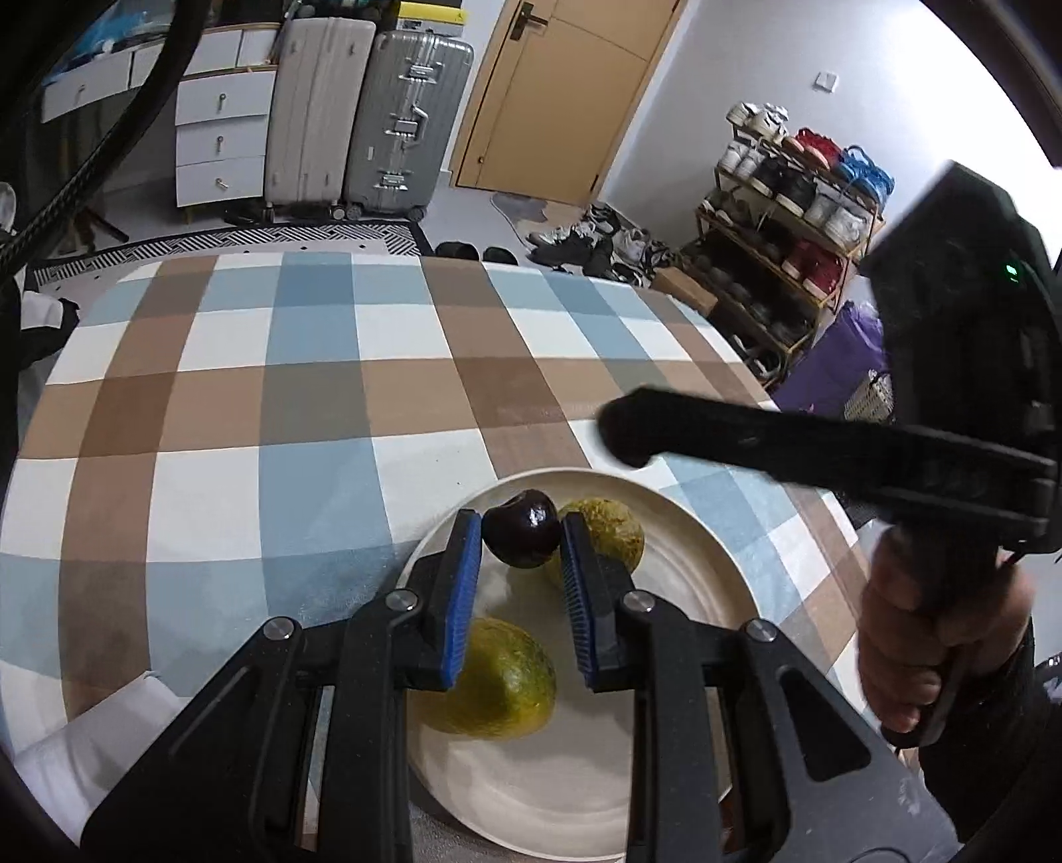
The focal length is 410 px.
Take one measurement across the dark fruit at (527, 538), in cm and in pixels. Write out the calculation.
Real size ~ 2.4 cm
Endpoints: (507, 500), (541, 565)
Size in the image = sqrt((541 - 507)**2 + (565 - 500)**2) = 73 px
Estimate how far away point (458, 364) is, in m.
0.282
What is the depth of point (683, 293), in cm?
138.4
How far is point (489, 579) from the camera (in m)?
0.182
